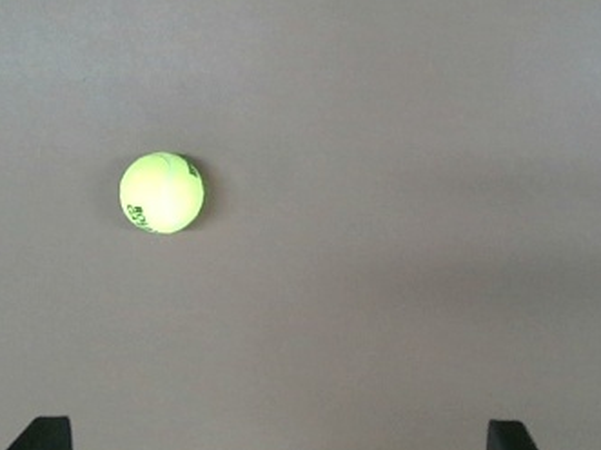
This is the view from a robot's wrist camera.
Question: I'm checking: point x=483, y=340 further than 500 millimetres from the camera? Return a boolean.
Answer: True

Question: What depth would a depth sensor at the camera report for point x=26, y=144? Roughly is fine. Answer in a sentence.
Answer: I'd say 619 millimetres.

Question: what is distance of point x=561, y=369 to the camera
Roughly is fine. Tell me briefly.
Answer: Around 647 millimetres.

